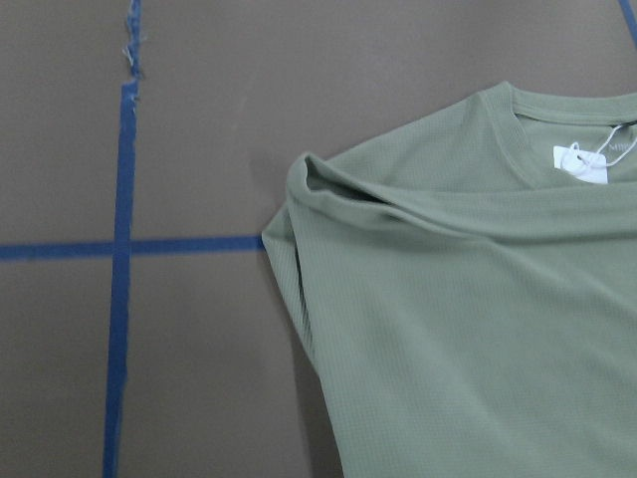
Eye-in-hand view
<question>How far is pixel (183, 342) from me, looking through this camera (metres)? A rough figure will do.</question>
<answer>Around 0.25 m.</answer>
<question>Out of pixel (565, 188) and pixel (85, 455), which one is the farther away?</question>
<answer>Pixel (565, 188).</answer>
<question>Order pixel (84, 353) and pixel (226, 99) by distance to the camera: which is closest?</question>
<answer>Pixel (84, 353).</answer>
<question>How far back from the lens is pixel (152, 228) (metres)? A rough figure will do.</question>
<answer>Around 0.27 m.</answer>
<question>I want to know how far pixel (401, 105) is from pixel (85, 455). Report lengths in metres. A rough figure will do.</question>
<answer>Around 0.28 m.</answer>
<question>Depth of pixel (401, 105) from the viewer (metres)? A rough figure will do.</question>
<answer>Around 0.32 m.</answer>
